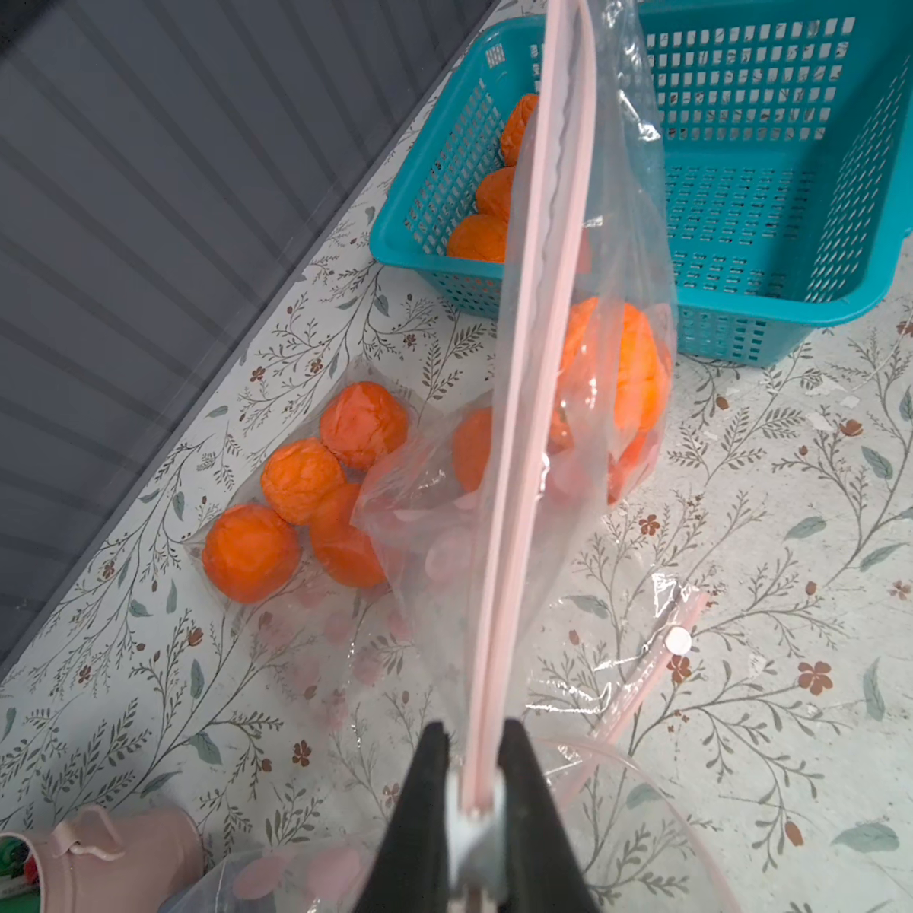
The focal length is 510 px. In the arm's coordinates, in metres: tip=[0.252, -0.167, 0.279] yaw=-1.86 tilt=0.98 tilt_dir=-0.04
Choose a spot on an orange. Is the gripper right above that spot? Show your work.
Orange: at (249, 556)
Where the gripper would land: (616, 734)
Offset right in the picture: about -0.251 m
Offset up in the picture: about 0.113 m
Picture right, in the arm's axes = (cos(yaw), sin(yaw)) = (cos(-1.86), sin(-1.86)) = (-0.285, -0.958)
Picture up, in the arm's axes = (-sin(yaw), cos(yaw)) = (0.958, -0.285)
Move = offset right * picture right + offset up * picture up = -0.251 * (-0.285, -0.958) + 0.113 * (0.958, -0.285) = (0.180, 0.208) m
New position = tip + move = (0.252, -0.167) + (0.180, 0.208) = (0.432, 0.041) m
Length of the move = sqrt(0.180^2 + 0.208^2) = 0.275 m
Lined up (within 0.02 m)? 0.275 >= 0.02, so no
